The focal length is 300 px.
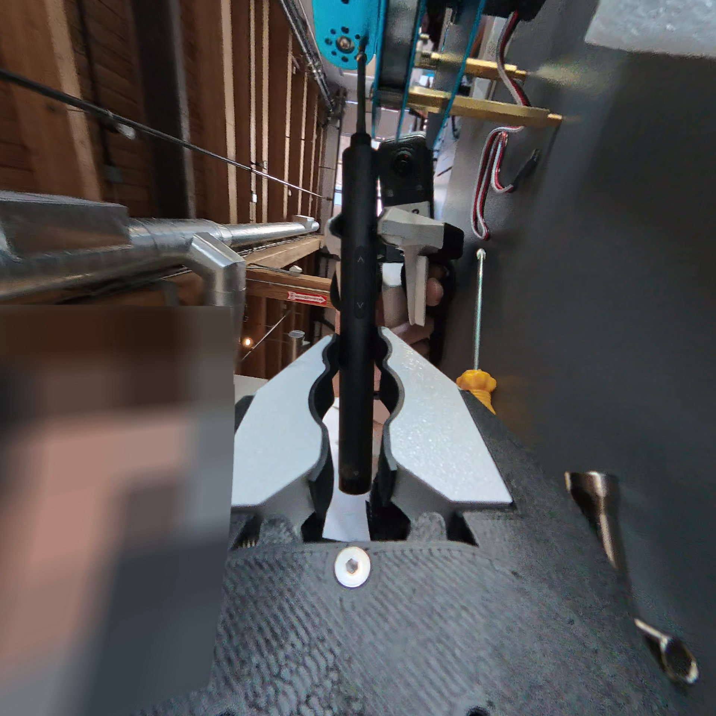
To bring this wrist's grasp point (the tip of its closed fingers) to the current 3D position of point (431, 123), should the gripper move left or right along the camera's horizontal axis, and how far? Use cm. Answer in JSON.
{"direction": "right", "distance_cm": 3.5}

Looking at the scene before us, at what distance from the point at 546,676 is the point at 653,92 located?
0.131 metres

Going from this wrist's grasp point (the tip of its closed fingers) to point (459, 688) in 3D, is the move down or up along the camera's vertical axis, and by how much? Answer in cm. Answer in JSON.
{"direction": "down", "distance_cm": 5.6}

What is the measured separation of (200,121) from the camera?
136.85 inches

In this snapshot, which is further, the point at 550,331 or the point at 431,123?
the point at 431,123

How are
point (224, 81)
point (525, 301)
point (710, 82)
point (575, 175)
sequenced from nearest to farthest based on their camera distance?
point (710, 82) < point (575, 175) < point (525, 301) < point (224, 81)

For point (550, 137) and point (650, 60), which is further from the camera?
point (550, 137)

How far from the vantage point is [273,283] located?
11.218 ft

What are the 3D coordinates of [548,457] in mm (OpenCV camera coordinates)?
(62, 33, 99)

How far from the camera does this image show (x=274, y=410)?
0.287ft

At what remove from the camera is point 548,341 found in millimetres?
108

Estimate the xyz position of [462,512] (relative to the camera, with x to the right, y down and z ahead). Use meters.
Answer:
(0.022, 0.032, 0.062)

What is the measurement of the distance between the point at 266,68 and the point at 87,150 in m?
3.655

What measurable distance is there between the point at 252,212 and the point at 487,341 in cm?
515.8

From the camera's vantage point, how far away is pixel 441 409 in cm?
8.8

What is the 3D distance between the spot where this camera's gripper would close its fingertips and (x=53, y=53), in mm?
2816

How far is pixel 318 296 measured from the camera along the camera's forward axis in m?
3.442

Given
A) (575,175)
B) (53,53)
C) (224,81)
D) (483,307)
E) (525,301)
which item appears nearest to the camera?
(575,175)

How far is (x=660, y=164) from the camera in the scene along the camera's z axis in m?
0.074

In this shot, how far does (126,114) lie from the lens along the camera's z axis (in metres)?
2.519

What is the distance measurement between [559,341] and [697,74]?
0.068m

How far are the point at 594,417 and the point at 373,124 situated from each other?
147 mm

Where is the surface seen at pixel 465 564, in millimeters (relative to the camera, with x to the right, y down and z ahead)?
(18, 35, 50)

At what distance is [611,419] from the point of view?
0.252 ft

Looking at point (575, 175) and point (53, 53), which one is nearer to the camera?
point (575, 175)

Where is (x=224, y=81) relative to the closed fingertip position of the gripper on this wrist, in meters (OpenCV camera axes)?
(-1.475, -3.053, 3.174)

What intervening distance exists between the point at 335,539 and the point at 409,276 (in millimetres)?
262
